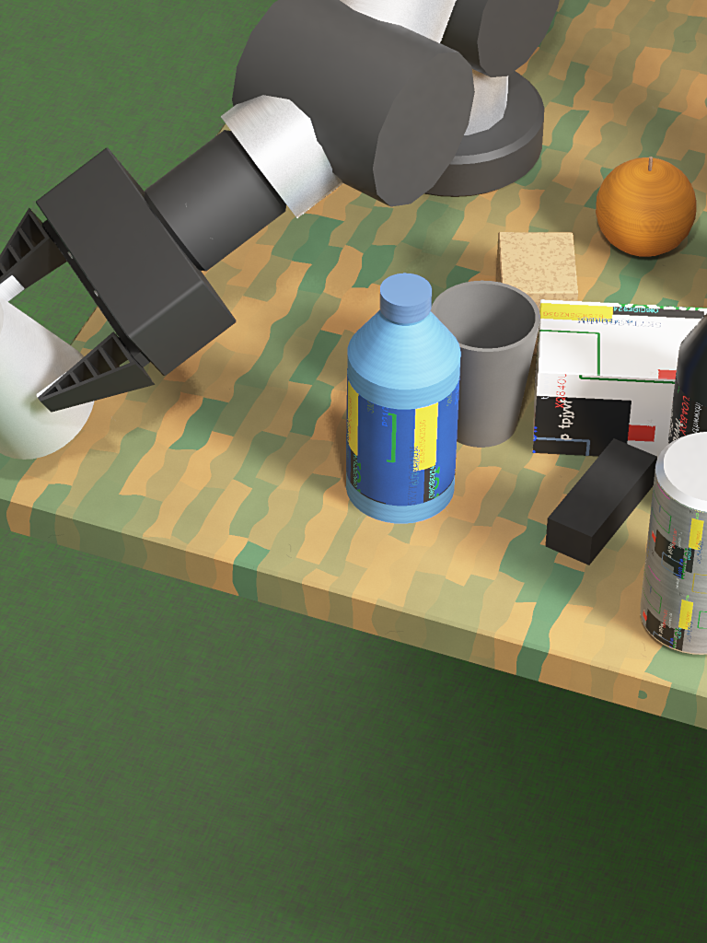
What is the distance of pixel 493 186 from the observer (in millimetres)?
2013

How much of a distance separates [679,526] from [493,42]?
17.34 inches

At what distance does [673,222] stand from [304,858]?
2.873ft

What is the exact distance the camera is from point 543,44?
2.150 m

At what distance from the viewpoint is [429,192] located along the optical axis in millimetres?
2011

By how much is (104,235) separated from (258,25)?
0.498 ft

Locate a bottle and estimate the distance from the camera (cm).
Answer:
[402, 407], 171.6 cm

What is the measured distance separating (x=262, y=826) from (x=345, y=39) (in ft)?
3.599

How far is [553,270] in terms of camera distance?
73.83 inches

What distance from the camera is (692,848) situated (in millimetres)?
2614

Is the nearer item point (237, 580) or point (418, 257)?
point (237, 580)

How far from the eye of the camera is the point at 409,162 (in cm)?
171.0

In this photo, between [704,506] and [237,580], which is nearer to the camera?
[704,506]

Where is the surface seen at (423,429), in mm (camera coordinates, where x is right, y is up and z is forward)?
(41, 25, 1731)

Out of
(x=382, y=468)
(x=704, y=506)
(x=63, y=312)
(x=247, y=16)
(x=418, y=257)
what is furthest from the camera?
(x=247, y=16)

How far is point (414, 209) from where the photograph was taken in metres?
2.006

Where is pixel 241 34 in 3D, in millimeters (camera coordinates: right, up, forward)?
(-134, 525, 3525)

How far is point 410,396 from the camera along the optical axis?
1710 mm
